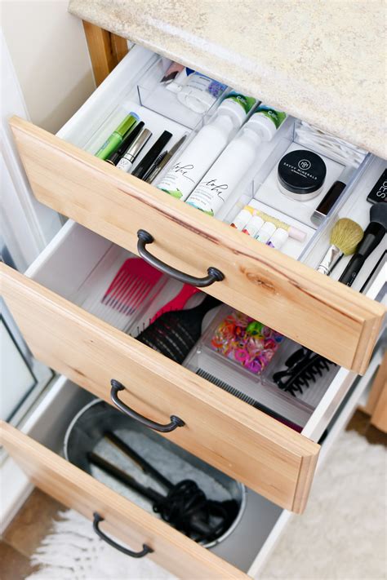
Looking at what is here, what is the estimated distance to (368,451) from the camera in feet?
4.76

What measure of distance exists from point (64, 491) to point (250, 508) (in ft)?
1.05

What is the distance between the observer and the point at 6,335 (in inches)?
48.6

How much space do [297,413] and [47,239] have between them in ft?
1.44

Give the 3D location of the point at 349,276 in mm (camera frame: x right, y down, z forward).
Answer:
(176, -16, 856)

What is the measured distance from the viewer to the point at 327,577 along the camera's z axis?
1354 millimetres

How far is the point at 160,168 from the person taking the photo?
3.07 ft

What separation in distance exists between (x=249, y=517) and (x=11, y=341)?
50cm

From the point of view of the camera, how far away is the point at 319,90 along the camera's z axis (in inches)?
32.7

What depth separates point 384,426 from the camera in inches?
53.5

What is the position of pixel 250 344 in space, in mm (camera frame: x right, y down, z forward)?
(83, 80, 1113)

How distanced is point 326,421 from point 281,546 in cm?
48

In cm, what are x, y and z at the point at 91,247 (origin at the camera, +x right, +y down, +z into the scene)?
(-15, -6, 112)

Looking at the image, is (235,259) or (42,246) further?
(42,246)

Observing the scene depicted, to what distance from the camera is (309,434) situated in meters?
0.89

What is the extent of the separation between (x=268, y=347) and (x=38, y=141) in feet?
1.52

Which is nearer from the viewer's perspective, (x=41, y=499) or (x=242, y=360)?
(x=242, y=360)

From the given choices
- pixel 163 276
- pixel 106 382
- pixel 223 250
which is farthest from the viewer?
pixel 163 276

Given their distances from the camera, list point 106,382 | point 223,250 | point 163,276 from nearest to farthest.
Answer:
point 223,250 → point 106,382 → point 163,276

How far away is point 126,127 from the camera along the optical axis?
0.95m

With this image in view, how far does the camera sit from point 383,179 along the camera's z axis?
933 millimetres

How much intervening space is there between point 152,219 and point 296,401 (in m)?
0.41

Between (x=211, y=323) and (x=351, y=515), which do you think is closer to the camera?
(x=211, y=323)
